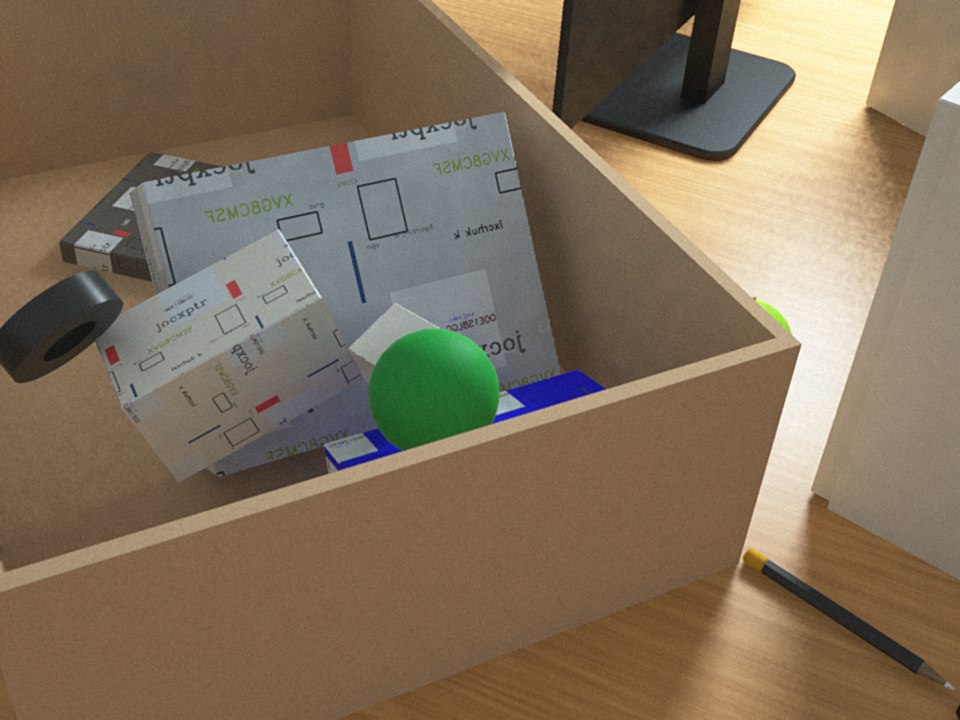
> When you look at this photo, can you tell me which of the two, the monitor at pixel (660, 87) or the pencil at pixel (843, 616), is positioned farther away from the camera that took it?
the monitor
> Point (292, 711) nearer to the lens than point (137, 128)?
yes
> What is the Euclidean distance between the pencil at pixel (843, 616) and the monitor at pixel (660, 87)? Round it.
64 centimetres
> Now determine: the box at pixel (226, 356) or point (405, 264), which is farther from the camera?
point (405, 264)
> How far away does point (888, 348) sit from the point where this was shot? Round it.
68 centimetres
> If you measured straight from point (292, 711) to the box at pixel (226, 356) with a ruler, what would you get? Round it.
18 centimetres
